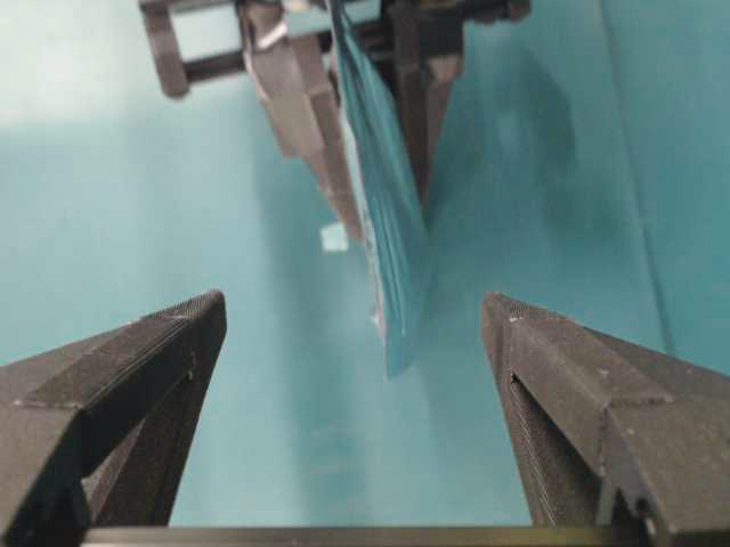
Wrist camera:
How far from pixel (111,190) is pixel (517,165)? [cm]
20.3cm

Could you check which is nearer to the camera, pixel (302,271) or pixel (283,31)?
pixel (283,31)

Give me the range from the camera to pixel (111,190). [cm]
37.2cm

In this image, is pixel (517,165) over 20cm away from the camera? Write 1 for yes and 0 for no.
1

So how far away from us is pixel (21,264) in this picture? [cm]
37.0cm

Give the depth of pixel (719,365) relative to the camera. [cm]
35.9cm

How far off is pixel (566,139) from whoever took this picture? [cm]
36.9cm

